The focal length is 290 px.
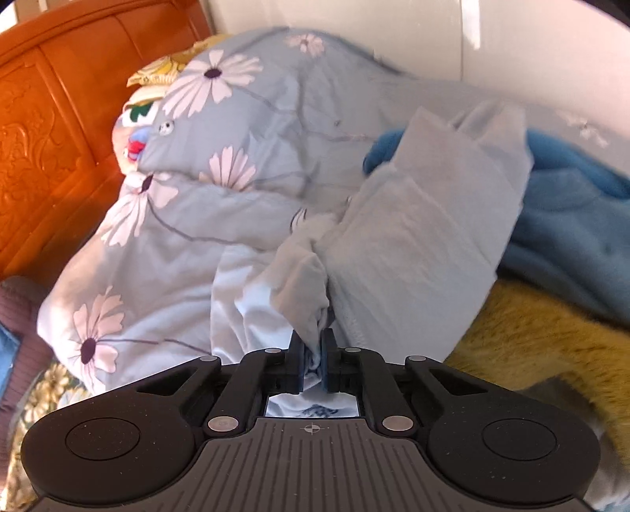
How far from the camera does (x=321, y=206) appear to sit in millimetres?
344

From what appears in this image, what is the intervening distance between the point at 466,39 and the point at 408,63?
0.243 meters

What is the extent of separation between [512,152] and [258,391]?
0.623 feet

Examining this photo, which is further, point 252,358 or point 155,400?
point 252,358

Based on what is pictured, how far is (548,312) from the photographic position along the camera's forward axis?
0.151m

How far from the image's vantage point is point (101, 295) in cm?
29.5

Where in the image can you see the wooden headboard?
[59,130]

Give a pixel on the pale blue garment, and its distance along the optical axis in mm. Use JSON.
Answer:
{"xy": [417, 236], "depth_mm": 154}

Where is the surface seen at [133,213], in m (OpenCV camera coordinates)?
(-0.262, -0.082, 0.368)

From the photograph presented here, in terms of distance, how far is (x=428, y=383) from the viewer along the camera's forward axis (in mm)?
75

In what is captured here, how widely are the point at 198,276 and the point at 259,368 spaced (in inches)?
9.34

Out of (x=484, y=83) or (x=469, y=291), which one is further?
(x=484, y=83)

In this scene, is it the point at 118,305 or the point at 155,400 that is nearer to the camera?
the point at 155,400

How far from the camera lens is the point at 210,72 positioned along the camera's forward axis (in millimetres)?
455

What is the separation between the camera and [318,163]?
0.397m

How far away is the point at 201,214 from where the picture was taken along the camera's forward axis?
0.358 metres

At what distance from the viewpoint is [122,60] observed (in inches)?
20.61

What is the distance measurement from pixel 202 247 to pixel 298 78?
0.363 meters

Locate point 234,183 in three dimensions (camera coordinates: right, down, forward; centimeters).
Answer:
(-10.8, -11.9, 38.6)
